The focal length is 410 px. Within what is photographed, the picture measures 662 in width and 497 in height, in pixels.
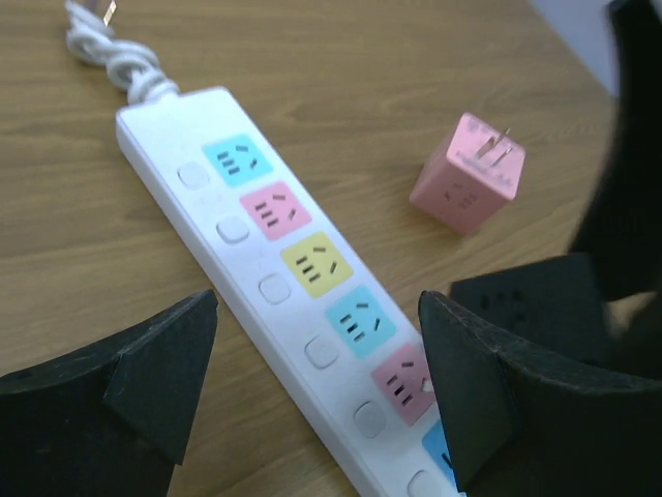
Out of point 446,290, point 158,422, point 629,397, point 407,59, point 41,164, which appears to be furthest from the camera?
point 407,59

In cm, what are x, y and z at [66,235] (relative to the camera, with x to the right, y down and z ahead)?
(-14.8, -1.0, 22.3)

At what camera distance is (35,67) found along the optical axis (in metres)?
0.268

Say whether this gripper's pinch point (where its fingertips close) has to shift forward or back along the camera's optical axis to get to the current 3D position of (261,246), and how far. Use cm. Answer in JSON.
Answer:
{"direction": "forward", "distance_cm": 7.9}

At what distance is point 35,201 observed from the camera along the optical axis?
0.226 meters

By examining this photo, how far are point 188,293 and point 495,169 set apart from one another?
22.9 cm

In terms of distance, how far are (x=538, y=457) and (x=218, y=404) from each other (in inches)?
6.89

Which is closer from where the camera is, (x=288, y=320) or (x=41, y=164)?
(x=288, y=320)

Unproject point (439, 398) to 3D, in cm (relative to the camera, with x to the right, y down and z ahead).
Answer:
(3.4, 4.6, 13.0)

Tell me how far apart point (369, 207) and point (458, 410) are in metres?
0.219

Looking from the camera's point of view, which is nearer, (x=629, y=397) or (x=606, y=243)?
(x=629, y=397)

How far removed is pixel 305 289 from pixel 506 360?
0.500 feet

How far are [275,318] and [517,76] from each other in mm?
488

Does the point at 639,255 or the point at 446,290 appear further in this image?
the point at 446,290

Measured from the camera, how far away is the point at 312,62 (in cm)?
37.8

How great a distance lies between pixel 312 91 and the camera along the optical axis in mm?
358

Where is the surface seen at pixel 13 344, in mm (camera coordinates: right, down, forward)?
(-152, 43, 190)

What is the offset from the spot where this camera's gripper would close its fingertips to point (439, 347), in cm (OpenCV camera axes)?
(3.9, 1.3, -2.0)

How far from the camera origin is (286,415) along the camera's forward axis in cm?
21.8

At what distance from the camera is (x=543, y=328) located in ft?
0.429

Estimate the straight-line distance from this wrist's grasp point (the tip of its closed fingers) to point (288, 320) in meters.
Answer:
0.069

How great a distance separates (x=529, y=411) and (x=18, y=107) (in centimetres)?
31.6

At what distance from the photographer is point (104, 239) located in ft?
0.753

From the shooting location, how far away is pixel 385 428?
0.668ft

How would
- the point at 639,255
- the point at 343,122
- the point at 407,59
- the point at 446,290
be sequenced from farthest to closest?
the point at 407,59 > the point at 343,122 > the point at 446,290 > the point at 639,255

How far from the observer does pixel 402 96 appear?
1.326ft

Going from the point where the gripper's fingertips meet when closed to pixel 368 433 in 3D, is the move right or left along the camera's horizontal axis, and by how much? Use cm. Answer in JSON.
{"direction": "right", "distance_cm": 2.3}
